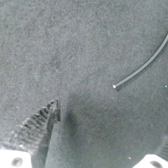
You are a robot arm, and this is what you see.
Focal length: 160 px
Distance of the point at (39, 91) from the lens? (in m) Around 0.140 m
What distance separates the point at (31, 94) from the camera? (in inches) Around 5.5 in
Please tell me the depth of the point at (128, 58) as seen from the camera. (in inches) Around 5.8 in
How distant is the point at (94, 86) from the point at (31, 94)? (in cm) Around 5.7 cm
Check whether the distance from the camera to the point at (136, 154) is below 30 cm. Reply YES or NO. YES
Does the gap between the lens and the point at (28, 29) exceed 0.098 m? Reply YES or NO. YES
